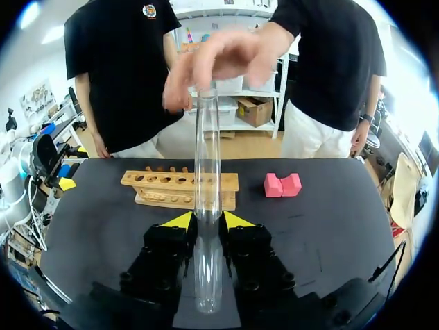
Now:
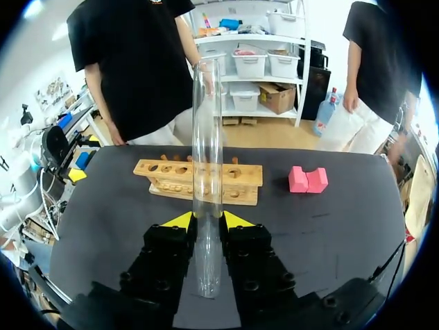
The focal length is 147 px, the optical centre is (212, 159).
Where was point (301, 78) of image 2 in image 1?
[278, 91]
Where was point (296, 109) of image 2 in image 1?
[273, 121]
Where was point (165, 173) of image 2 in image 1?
[151, 182]
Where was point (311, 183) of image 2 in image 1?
[285, 187]
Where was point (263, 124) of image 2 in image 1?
[241, 137]
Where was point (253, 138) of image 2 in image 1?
[231, 151]
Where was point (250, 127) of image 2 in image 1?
[228, 140]
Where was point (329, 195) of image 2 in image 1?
[303, 198]
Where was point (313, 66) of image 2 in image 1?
[290, 79]
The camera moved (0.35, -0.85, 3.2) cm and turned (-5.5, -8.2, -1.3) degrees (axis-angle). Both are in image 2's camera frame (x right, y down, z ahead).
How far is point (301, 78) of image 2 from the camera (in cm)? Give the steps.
In image 1: (278, 91)
Lens distortion: too large to triangulate
Estimated depth ≈ 110.2 cm
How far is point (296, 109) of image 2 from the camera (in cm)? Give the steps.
In image 1: (273, 121)
Lens distortion: too large to triangulate
Estimated depth ≈ 145.9 cm
